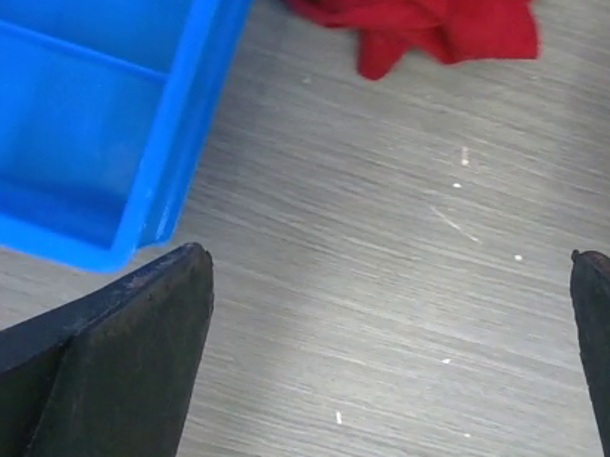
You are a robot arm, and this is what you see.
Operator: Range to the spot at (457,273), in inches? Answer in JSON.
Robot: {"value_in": 14.5}
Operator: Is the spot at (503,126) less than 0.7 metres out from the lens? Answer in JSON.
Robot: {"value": true}
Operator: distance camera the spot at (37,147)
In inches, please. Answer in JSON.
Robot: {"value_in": 14.8}
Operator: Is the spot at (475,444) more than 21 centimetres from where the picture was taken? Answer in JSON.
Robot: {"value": true}
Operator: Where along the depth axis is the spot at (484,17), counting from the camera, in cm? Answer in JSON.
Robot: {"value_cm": 31.3}
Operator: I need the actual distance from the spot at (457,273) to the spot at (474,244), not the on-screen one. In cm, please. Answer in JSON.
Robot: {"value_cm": 2.0}
